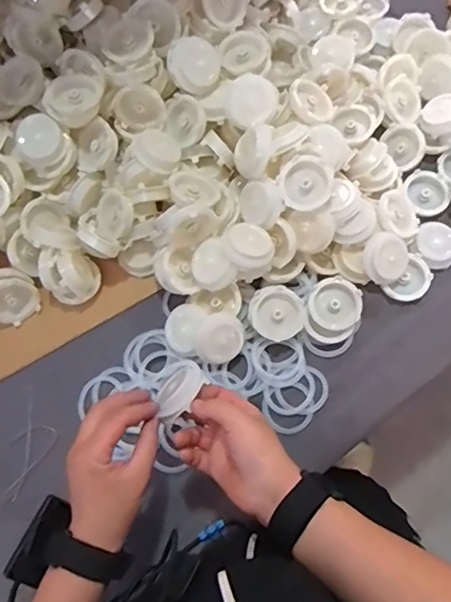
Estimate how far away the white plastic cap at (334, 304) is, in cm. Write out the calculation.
Opposite edges: (334, 277), (334, 337)
Real span ≈ 6.8 cm
Span in pixels = 337 - 277 = 60 px
Focal length ≈ 540 px
Depth = focal length × real span / span in pixels = 540 × 6.8 / 60 = 61.2 cm
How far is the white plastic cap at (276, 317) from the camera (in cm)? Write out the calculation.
Opposite edges: (247, 314), (305, 314)
Real span ≈ 6.5 cm
Span in pixels = 305 - 247 = 58 px
Depth = focal length × real span / span in pixels = 540 × 6.5 / 58 = 60.5 cm
